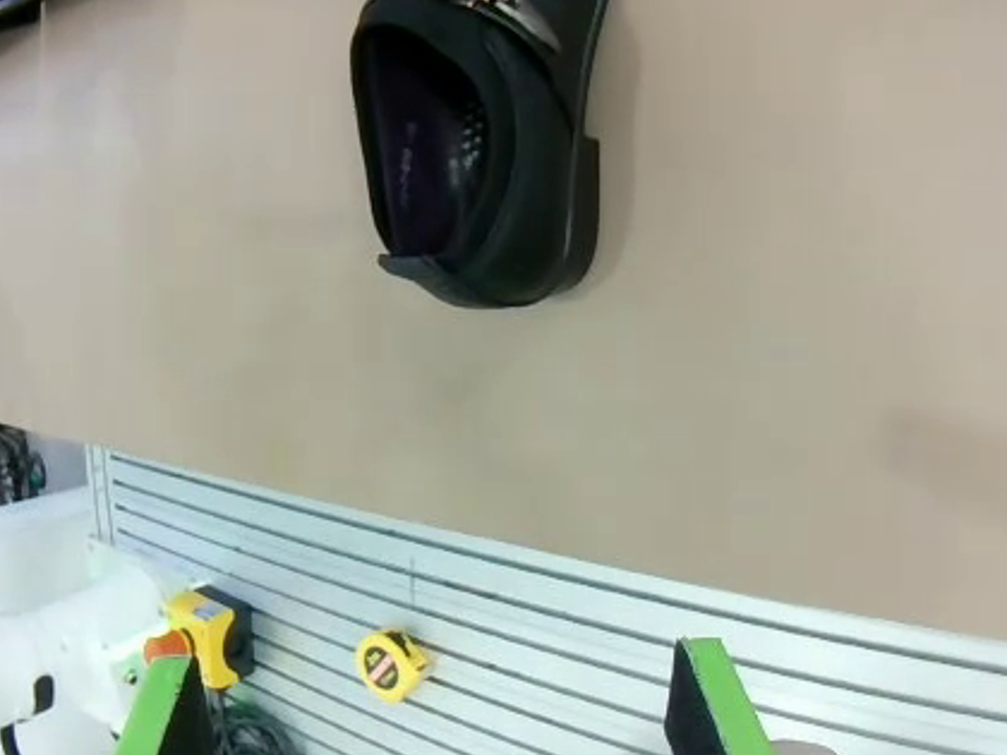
how wide would u say the yellow tape measure at (389, 662) is
A. 34 mm B. 57 mm
B. 57 mm
